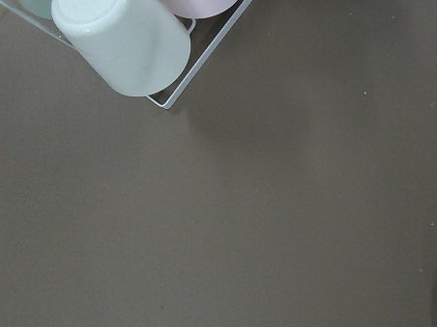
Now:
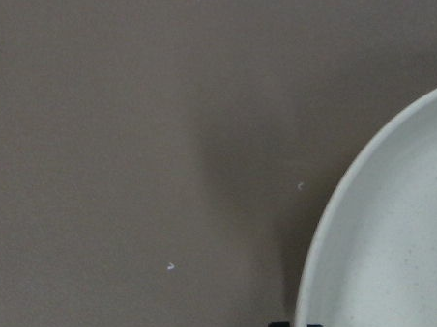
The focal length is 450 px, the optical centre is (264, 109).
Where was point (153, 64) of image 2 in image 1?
[433, 139]
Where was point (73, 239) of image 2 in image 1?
[393, 204]
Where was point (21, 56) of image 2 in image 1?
[383, 129]
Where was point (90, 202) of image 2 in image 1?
[401, 190]
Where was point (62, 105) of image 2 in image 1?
[395, 150]
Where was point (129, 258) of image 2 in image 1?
[414, 216]
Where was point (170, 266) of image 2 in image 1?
[430, 224]
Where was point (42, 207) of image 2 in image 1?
[383, 188]
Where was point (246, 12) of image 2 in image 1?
out of view
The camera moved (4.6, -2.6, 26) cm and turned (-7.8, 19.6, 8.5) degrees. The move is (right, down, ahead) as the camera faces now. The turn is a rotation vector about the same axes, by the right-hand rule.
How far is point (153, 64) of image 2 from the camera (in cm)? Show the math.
Match in image 1: (433, 139)
Lens distortion: small
Corrected for the turn = (433, 139) rotated by (7.8, -19.6, -8.5) degrees = (270, 65)
Parallax in x = 270 - 153 = 117 px
Pixels from centre = 270 - 264 = 6 px
Depth = (focal length × move right - pixels from centre × move ahead) / parallax = (450 × 4.6 - 6 × 26) / 117 = (2070 - 156) / 117 = 1914 / 117 = 16.4 cm
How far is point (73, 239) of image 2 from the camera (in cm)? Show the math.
Match in image 1: (393, 204)
Lens distortion: small
Corrected for the turn = (393, 204) rotated by (7.8, -19.6, -8.5) degrees = (243, 131)
Parallax in x = 243 - 73 = 170 px
Pixels from centre = 243 - 264 = -21 px
Depth = (focal length × move right - pixels from centre × move ahead) / parallax = (450 × 4.6 - (-21) × 26) / 170 = (2070 - (-546)) / 170 = 2616 / 170 = 15.4 cm
